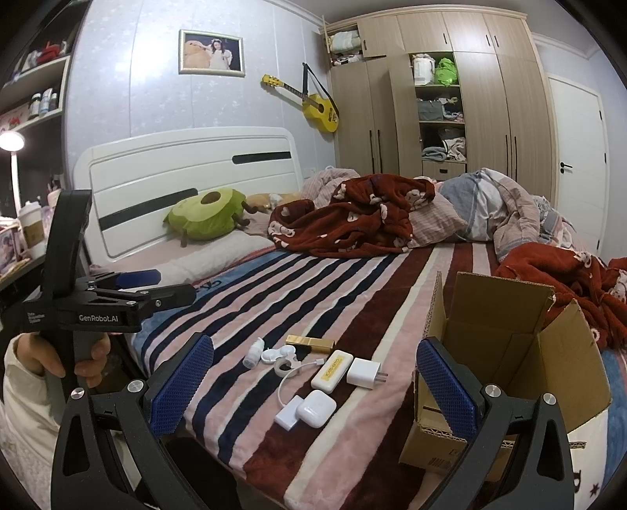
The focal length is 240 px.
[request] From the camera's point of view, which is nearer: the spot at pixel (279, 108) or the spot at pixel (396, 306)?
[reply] The spot at pixel (396, 306)
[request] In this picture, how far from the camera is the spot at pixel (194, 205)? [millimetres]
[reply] ~872 millimetres
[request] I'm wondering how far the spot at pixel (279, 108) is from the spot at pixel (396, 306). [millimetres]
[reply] ~1769 millimetres
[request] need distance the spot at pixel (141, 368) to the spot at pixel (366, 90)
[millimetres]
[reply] ~2537 millimetres
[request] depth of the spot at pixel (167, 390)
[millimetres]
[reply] ~69 millimetres
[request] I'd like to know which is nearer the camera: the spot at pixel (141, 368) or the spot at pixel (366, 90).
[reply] The spot at pixel (141, 368)
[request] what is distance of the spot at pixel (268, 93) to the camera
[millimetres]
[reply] ~1464 millimetres
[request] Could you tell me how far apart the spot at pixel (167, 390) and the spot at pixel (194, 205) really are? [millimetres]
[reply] ~957 millimetres
